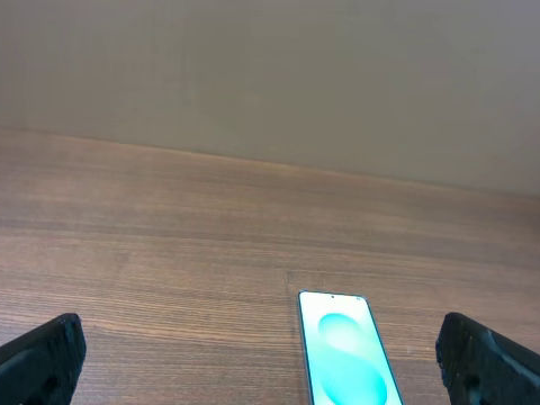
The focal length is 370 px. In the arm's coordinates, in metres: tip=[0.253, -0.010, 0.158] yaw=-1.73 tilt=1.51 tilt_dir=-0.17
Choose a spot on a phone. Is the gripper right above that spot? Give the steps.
Phone: at (348, 354)
Where the gripper would land: below the image
Gap right in the image: about 0.097 m
Gap up in the image: about 0.132 m
Image right, in the arm's axes = (cos(yaw), sin(yaw)) = (cos(-1.73), sin(-1.73)) = (-0.159, -0.987)
Image up, in the arm's axes = (-sin(yaw), cos(yaw)) = (0.987, -0.159)
Move = gap right * image right + gap up * image up = 0.097 * (-0.159, -0.987) + 0.132 * (0.987, -0.159) = (0.115, -0.117) m
New position = tip + move = (0.253, -0.010) + (0.115, -0.117) = (0.368, -0.127) m
Length of the move = sqrt(0.115^2 + (-0.117)^2) = 0.164 m
Lined up (within 0.02 m)? 0.164 >= 0.02, so no
